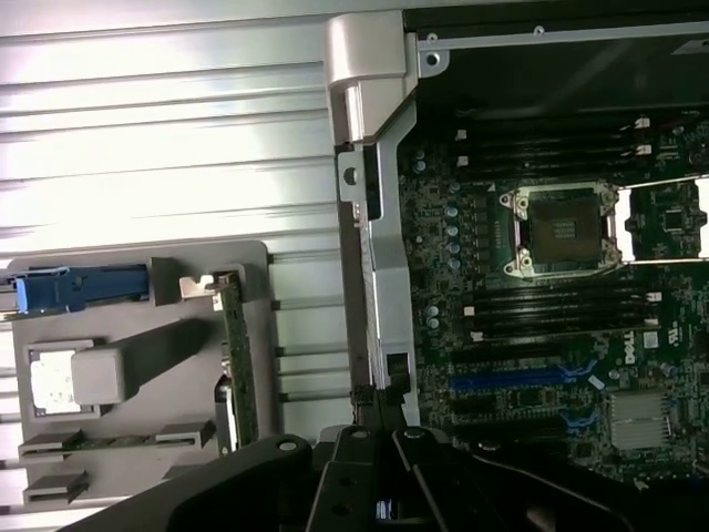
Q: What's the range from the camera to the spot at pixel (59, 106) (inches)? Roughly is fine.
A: 14 inches
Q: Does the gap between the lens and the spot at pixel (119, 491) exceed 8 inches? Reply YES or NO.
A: YES
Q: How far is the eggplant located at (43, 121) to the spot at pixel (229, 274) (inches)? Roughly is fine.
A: This photo doesn't show any eggplant.
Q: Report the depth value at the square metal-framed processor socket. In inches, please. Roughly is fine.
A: 14 inches
